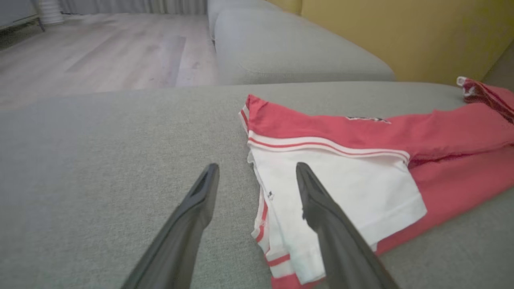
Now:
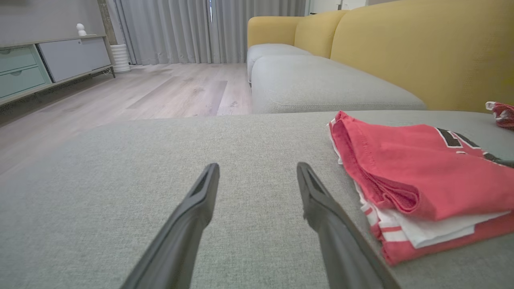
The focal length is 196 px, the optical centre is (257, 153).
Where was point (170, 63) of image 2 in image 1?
[114, 12]
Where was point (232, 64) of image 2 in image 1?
[191, 16]
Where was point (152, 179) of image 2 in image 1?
[104, 187]
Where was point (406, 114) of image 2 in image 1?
[383, 87]
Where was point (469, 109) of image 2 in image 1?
[434, 80]
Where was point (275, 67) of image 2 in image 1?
[243, 24]
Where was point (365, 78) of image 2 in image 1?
[339, 43]
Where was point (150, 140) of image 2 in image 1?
[95, 127]
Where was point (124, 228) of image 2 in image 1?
[76, 263]
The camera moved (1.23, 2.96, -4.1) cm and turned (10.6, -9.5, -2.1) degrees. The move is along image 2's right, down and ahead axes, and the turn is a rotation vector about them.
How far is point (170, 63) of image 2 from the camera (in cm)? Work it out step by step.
In image 1: (114, 12)
Lens distortion: too large to triangulate
Estimated depth ≈ 338.6 cm
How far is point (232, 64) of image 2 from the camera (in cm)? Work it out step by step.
In image 1: (191, 16)
Lens distortion: small
With the camera's turn undone = (191, 16) rotated by (-10.6, 9.5, 2.1) degrees = (234, 67)
Shift in y = 67 − 64 = 3 px, too small to triangulate
Estimated depth ≈ 318.9 cm
